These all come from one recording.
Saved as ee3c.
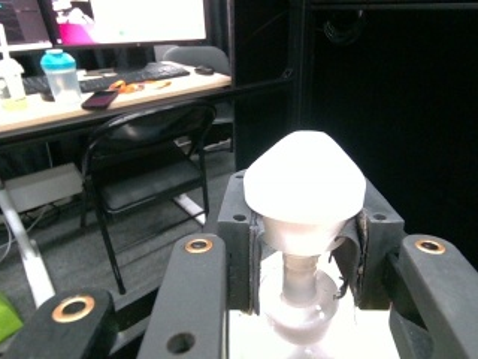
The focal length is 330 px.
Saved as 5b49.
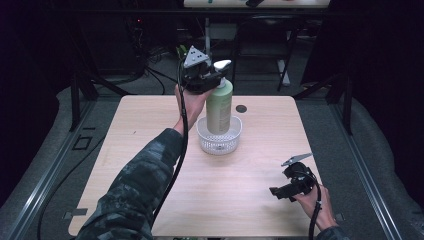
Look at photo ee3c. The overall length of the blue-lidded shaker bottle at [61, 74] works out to 6.0 inches.
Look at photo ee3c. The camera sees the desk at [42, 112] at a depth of 37.5 inches.
